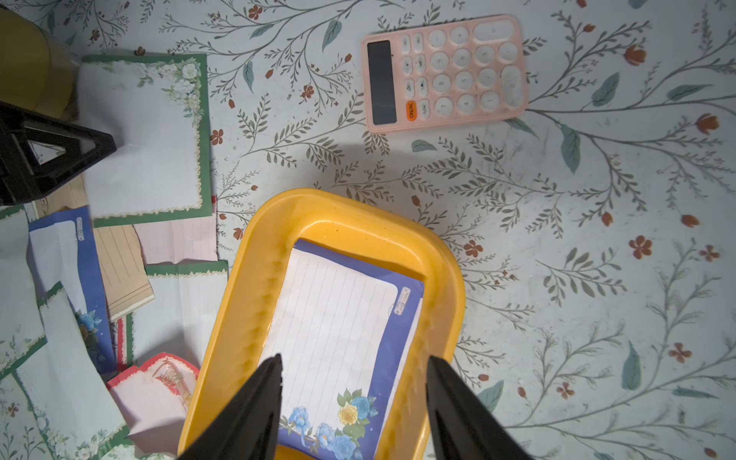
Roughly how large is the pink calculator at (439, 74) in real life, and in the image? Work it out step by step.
Physical size ≈ 13.9 cm
Endpoints: (365, 84), (524, 64)
Size in the image = √((524 − 365)² + (84 − 64)²) = 160 px
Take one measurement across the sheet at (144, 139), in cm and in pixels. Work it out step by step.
Physical size ≈ 17.9 cm
Endpoints: (141, 56), (147, 221)
Size in the image = √((147 − 141)² + (221 − 56)²) = 165 px
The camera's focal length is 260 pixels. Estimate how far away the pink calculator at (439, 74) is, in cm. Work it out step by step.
Depth = focal length × physical size / size in the image = 260 × 13.9 / 160 = 22.6 cm
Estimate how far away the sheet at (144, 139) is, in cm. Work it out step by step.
Depth = focal length × physical size / size in the image = 260 × 17.9 / 165 = 28.2 cm
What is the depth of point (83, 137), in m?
0.225
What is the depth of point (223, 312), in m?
0.190
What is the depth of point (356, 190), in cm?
24.9
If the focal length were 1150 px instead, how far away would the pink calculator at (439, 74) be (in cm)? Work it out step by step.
Depth = focal length × physical size / size in the image = 1150 × 13.9 / 160 = 99.9 cm
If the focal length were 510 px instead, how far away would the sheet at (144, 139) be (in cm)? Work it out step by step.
Depth = focal length × physical size / size in the image = 510 × 17.9 / 165 = 55.3 cm
